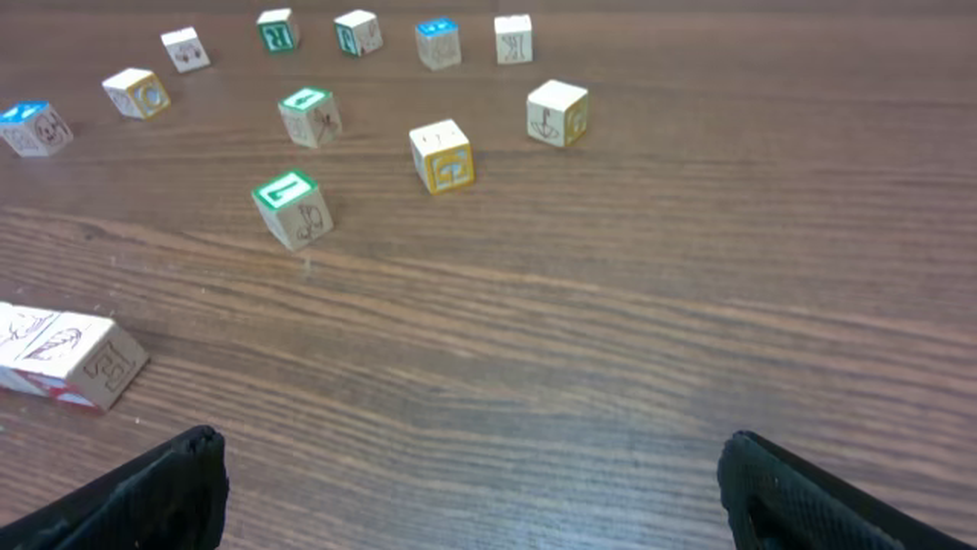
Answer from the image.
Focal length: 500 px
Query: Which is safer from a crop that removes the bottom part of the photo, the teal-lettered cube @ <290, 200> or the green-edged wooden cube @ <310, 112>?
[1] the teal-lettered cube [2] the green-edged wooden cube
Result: [2] the green-edged wooden cube
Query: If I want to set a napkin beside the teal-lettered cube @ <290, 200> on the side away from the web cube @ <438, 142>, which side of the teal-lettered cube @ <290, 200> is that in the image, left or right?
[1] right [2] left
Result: [2] left
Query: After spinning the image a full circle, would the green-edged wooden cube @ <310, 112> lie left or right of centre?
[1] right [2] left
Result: [2] left
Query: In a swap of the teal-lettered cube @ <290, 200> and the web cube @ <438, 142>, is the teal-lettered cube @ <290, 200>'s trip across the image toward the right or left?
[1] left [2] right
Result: [2] right
